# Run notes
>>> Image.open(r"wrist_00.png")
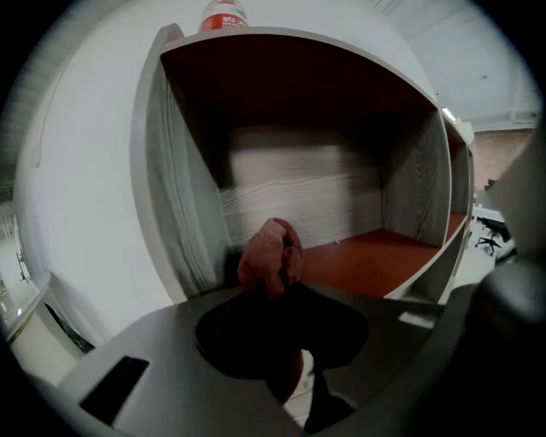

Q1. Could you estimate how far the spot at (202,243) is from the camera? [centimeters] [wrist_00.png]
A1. ~9.7 cm

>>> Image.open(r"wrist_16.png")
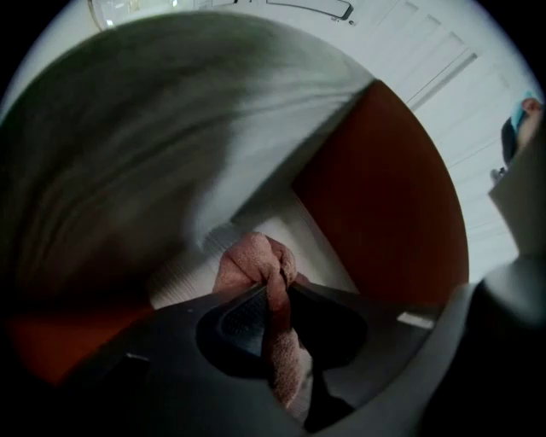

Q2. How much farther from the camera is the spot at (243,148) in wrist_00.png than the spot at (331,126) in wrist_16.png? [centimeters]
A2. 9.8 cm

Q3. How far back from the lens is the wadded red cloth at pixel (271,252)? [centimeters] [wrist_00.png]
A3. ~9.7 cm

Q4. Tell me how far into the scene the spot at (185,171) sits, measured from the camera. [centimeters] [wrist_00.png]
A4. ~8.4 cm

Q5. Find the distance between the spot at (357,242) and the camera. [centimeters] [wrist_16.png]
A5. ~11.5 cm

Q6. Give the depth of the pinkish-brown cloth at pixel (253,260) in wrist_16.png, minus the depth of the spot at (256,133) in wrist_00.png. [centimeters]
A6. -6.7 cm

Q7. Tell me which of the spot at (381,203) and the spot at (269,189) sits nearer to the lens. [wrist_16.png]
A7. the spot at (381,203)

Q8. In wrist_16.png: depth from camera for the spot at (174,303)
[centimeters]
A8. ~9.0 cm

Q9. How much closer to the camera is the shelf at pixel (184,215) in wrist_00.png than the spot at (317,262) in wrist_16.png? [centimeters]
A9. 6.6 cm

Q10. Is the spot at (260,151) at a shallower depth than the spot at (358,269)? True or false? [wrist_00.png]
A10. false

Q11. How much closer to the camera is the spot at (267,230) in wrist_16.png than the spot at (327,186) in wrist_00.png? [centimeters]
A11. 6.0 cm

